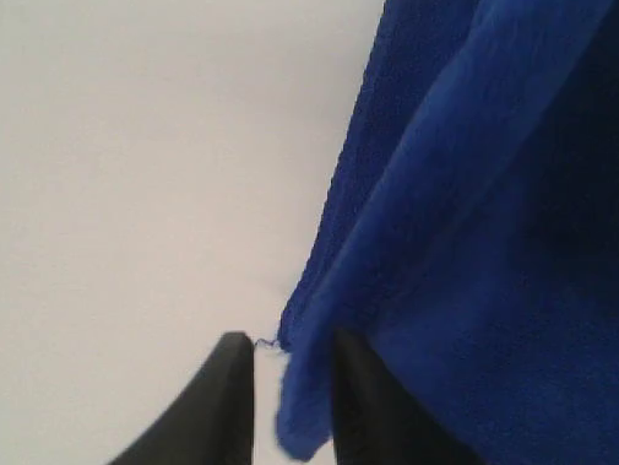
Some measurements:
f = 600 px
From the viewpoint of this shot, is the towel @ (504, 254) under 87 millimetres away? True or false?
False.

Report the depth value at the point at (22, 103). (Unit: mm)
361 millimetres.

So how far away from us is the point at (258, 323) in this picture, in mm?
264 millimetres.

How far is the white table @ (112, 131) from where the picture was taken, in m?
0.32 metres.

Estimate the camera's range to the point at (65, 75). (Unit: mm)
341 millimetres.

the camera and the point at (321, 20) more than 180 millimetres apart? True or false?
True.

